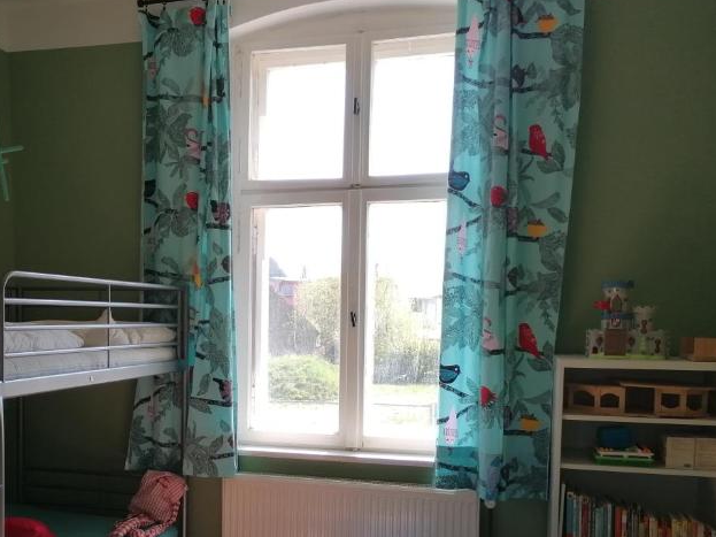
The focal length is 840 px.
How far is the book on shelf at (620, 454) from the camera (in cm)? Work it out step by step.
Edge pixels: (593, 454), (654, 456)
Physical span: about 22.6 cm
Span in the image = sqrt((654 - 593)^2 + (456 - 454)^2) = 61 px
Depth = focal length * physical span / span in the image = 840 * 22.6 / 61 = 311.2 cm
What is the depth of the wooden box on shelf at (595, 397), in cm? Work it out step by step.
Edge pixels: (565, 399), (625, 399)
Physical span: about 22.4 cm
Span in the image = 625 - 565 = 60 px
Depth = focal length * physical span / span in the image = 840 * 22.4 / 60 = 313.6 cm
